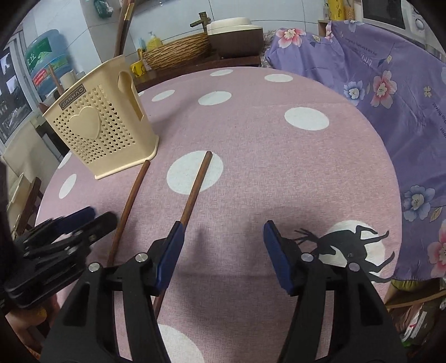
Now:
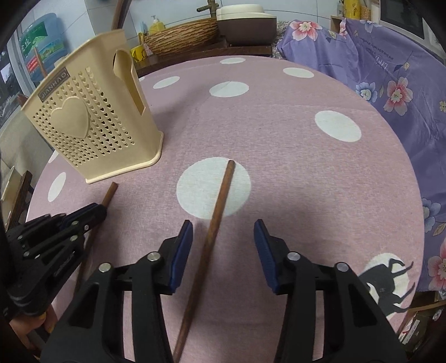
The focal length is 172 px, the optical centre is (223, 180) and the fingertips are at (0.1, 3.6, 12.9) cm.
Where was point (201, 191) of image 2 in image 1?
[185, 175]
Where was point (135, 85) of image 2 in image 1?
[135, 98]
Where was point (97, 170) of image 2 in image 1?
[105, 167]
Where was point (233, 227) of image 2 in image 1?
[206, 198]
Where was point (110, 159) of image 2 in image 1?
[116, 156]
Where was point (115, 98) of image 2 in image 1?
[120, 108]
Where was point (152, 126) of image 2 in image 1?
[149, 130]
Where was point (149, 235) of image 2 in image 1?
[144, 210]
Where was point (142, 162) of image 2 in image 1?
[142, 159]
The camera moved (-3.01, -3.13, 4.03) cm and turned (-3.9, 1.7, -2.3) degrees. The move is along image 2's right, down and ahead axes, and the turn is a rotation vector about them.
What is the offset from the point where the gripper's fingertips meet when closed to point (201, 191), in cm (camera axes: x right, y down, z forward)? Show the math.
In image 1: (185, 175)
Lens distortion: small
With the camera's turn undone = (185, 175) rotated by (3.9, -1.7, 2.3) degrees = (180, 162)
Parallax in y = 162 − 191 = -29 px
Pixels from centre = 162 − 180 = -18 px
Depth = (focal length × move down − pixels from centre × move ahead) / parallax = (172 × (-3.13) − (-18) × 4.03) / (-29) = (-538.36 − (-72.54)) / (-29) = -465.82 / (-29) = 16.1 cm
Right of the camera = (x − centre x) × depth / focal length = (201 − 223) × 16.1 / 172 = -2.1 cm
Down from the camera = (y − centre y) × depth / focal length = (191 − 180) × 16.1 / 172 = 1.0 cm
From the fingertips = (right, down, depth) − fingertips = (-2.1, 1.0, 16.1) − (0.1, 3.6, 12.9) = (-2.2, -2.6, 3.2) cm
Between the fingers? no
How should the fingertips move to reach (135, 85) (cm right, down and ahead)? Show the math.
In image 1: (135, 98)
Lens distortion: too large to triangulate
Depth ≈ 14.5 cm
Right of the camera ≈ -9.4 cm
Down from the camera ≈ -10.1 cm
From the fingertips = (right, down, depth) − fingertips = (-9.4, -10.1, 14.5) − (0.1, 3.6, 12.9) = (-9.5, -13.7, 1.6) cm
Between the fingers? no
